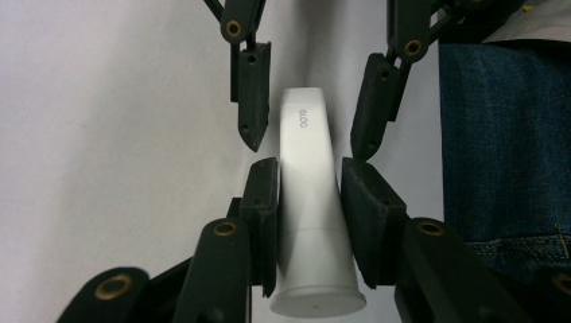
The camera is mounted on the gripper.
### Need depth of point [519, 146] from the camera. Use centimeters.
19.7 centimeters

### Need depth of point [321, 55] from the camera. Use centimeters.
16.6 centimeters

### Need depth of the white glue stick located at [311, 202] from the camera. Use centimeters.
7.9 centimeters

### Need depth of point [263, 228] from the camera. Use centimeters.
6.7 centimeters

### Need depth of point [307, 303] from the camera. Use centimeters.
6.9 centimeters

